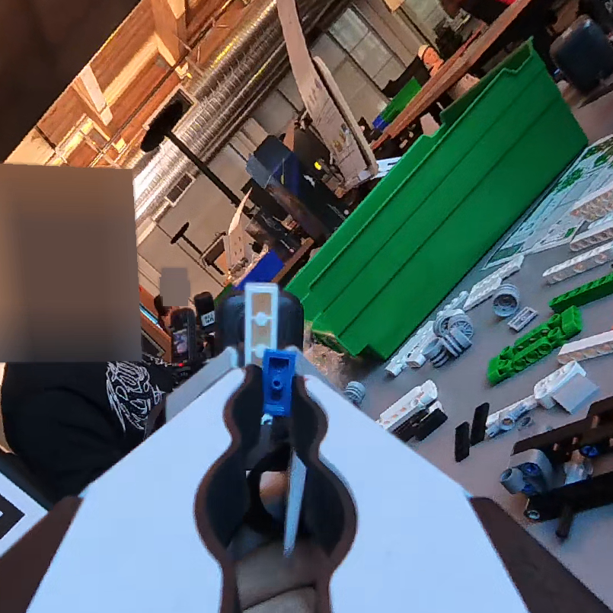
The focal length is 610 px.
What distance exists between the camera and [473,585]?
74mm

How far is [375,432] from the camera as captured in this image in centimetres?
10.9

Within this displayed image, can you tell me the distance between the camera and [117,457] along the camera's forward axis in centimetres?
107.9

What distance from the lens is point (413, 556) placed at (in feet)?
0.260

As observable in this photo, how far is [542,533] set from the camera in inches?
9.07

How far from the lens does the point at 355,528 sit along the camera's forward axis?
3.33 inches

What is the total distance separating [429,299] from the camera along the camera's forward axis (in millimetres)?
581
